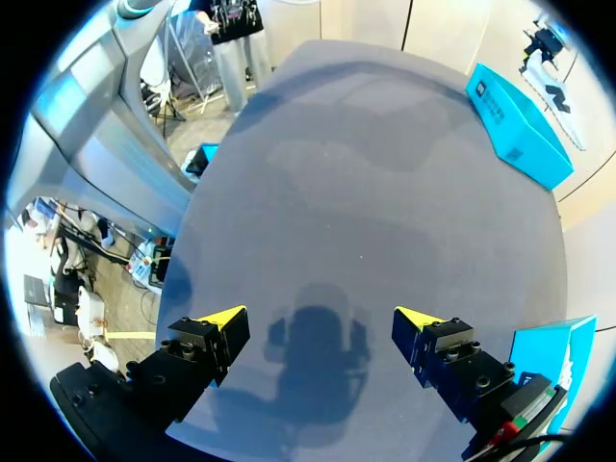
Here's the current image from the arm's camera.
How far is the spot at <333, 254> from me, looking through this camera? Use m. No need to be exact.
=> Depth: 0.28 m.
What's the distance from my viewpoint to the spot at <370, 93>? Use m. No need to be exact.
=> The camera is 0.40 m from the spot at <370, 93>.
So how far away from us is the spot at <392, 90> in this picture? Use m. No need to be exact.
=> It's 0.40 m away.
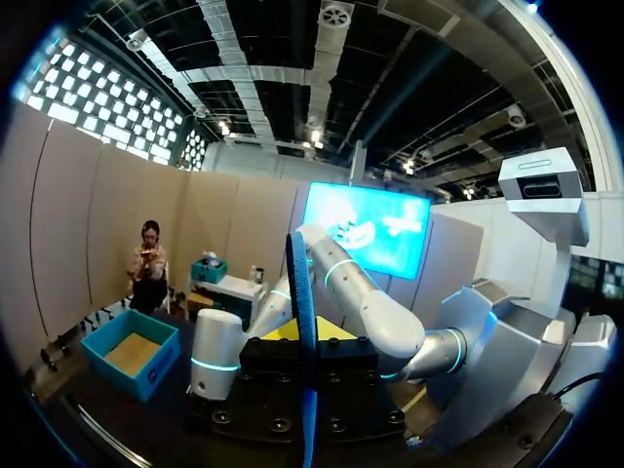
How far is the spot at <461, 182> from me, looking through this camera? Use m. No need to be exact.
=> Depth: 6.05 m.
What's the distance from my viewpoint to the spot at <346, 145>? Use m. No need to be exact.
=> The camera is 6.77 m from the spot at <346, 145>.
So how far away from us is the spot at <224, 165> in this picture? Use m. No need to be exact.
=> It's 7.53 m away.
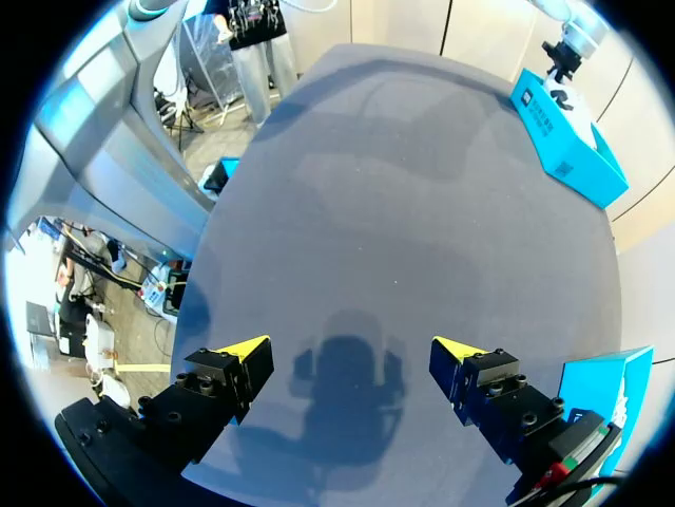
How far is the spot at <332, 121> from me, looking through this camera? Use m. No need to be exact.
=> Depth: 0.37 m.
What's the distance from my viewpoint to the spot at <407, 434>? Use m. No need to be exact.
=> The camera is 0.21 m from the spot at <407, 434>.
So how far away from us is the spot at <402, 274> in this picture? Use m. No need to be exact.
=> It's 0.28 m away.
